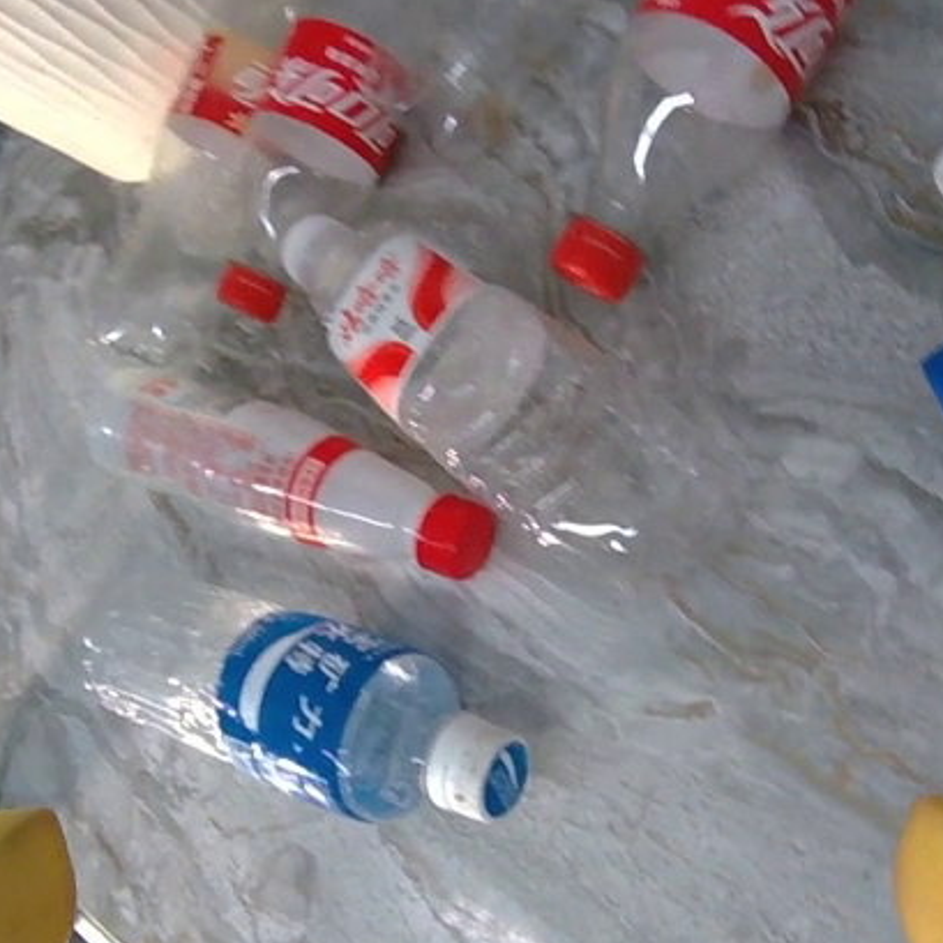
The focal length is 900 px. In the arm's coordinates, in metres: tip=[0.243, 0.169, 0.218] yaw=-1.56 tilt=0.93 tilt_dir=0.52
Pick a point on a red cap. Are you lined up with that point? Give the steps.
Red cap: pixel (459, 529)
Where the gripper would land if it went straight down: (877, 822)
Offset right in the image ≈ -0.121 m
Offset up in the image ≈ 0.102 m
Image right, in the arm's axes = (cos(yaw), sin(yaw)) = (cos(-1.56), sin(-1.56)) = (0.011, -1.000)
Image up, in the arm's axes = (-sin(yaw), cos(yaw)) = (1.000, 0.011)
Move = offset right × image right + offset up × image up = -0.121 × (0.011, -1.000) + 0.102 × (1.000, 0.011) = (0.101, 0.122) m
Target = tip + move = (0.243, 0.169) + (0.101, 0.122) = (0.344, 0.291) m
Distance to move = √(0.101² + 0.122²) = 0.158 m
Lined up (within 0.02 m)? 0.158 ≥ 0.02, so no
